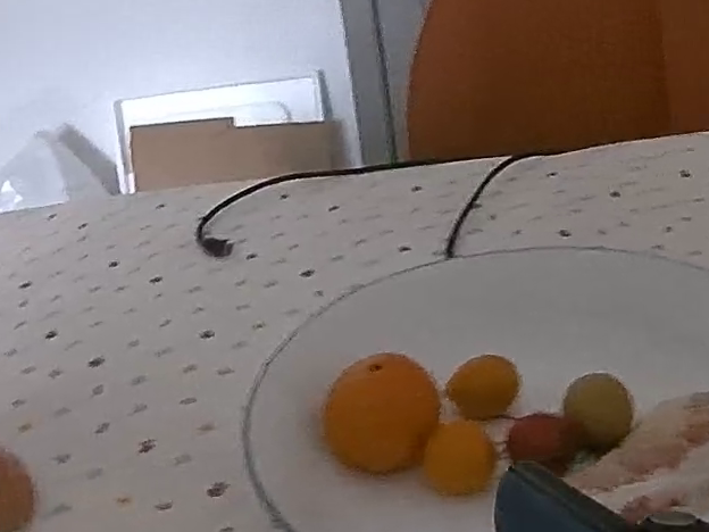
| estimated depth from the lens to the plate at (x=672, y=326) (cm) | 30 |
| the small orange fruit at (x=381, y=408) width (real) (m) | 0.04 |
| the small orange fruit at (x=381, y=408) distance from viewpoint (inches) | 11 |
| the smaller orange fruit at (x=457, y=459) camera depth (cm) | 26 |
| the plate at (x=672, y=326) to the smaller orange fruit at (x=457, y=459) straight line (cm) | 11 |
